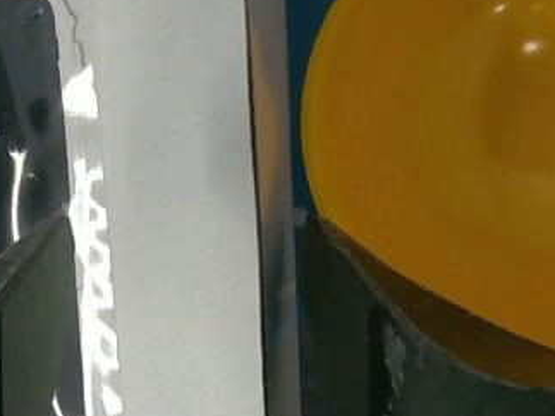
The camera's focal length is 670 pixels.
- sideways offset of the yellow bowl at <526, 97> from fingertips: Right by 3.5in
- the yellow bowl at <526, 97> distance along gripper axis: 1.6in
